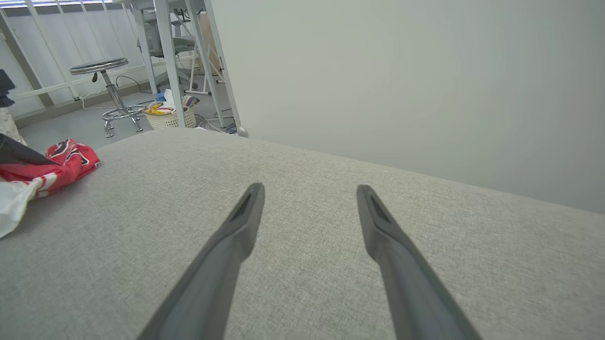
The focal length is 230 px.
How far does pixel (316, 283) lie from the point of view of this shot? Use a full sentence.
Pixel (316, 283) has a depth from the camera of 0.157 meters.

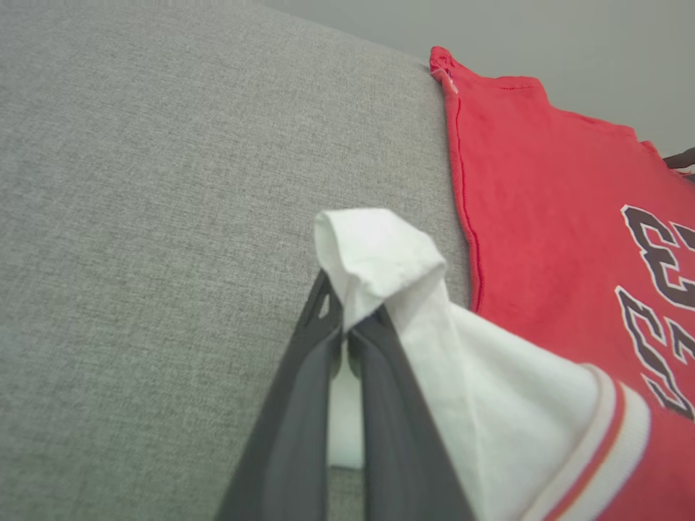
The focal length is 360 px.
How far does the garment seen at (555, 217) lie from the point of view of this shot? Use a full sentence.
The garment seen at (555, 217) has a depth from the camera of 0.211 meters.

